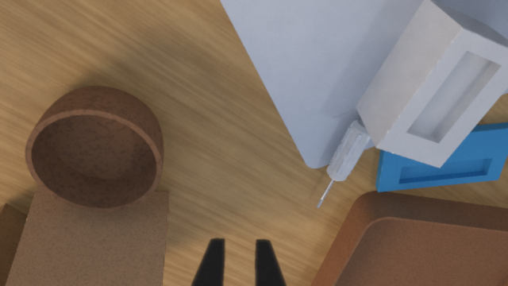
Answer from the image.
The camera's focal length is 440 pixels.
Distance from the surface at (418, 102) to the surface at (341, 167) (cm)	9.4
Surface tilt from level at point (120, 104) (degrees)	87
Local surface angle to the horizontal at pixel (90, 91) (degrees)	82
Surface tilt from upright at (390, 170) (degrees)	90
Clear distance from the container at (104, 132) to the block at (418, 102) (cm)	15.0
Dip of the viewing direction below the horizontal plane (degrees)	53
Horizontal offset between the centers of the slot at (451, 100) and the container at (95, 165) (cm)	24.5
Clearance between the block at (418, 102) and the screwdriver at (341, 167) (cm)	0.6
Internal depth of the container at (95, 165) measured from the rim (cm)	3.1
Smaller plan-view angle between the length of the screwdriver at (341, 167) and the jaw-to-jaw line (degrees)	74
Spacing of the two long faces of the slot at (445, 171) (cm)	1.9
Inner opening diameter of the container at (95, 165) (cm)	8.5
